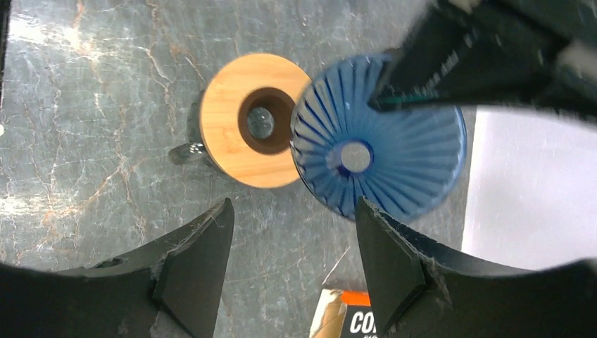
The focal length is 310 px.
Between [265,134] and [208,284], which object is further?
[265,134]

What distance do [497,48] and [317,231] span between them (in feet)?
1.125

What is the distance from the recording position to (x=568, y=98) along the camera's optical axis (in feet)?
0.404

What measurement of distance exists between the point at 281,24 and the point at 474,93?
304 millimetres

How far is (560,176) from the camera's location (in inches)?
19.77

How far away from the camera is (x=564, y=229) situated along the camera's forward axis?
0.492 m

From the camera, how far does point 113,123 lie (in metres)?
0.307

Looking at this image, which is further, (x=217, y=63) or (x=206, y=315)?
(x=217, y=63)

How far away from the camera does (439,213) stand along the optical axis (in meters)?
0.566

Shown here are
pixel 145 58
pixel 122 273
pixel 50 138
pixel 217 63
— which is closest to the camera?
pixel 122 273

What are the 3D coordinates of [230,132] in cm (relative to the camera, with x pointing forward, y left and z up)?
(25.7, 5.6, 3.2)

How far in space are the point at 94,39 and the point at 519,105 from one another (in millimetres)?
352

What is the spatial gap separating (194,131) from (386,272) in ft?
0.976

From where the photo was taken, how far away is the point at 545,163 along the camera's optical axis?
20.53 inches

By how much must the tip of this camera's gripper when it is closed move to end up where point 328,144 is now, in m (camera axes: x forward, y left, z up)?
(0.039, -0.021, 0.033)

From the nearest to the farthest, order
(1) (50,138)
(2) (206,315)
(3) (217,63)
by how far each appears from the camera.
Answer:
(2) (206,315)
(1) (50,138)
(3) (217,63)

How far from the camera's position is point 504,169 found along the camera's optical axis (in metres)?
0.577

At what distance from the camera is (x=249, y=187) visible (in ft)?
1.254

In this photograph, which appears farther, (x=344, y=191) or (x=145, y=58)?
(x=145, y=58)

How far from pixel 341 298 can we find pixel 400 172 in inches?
11.30

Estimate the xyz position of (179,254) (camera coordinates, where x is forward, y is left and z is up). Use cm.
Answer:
(8.2, 3.2, -2.3)

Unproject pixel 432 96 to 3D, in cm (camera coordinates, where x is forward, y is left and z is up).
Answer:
(16.2, -7.2, 3.9)

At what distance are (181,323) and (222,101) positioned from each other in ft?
0.654

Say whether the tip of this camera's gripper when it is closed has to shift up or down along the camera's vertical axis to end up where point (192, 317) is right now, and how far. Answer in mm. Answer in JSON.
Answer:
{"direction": "down", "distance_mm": 28}

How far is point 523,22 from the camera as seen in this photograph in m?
0.109

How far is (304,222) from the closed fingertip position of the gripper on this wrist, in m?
0.280

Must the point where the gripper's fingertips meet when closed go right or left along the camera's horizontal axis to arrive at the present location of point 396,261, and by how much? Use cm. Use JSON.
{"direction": "right", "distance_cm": 3.1}
